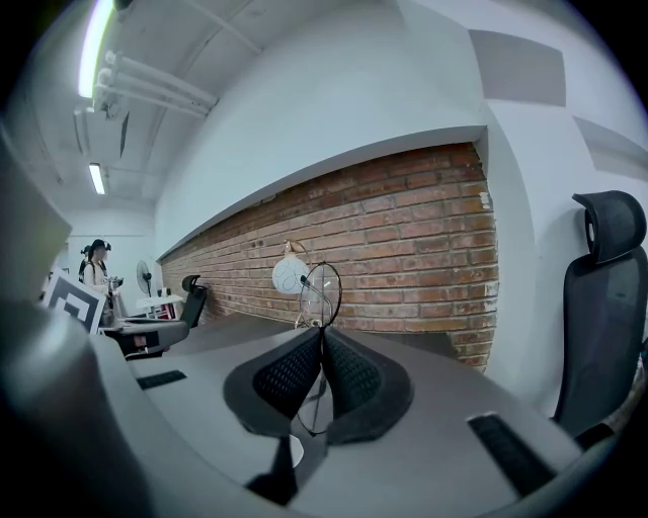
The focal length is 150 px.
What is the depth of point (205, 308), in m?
1.362
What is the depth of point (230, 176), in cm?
75.2
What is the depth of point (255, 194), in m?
0.686
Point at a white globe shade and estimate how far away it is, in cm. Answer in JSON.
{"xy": [289, 270], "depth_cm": 48.0}
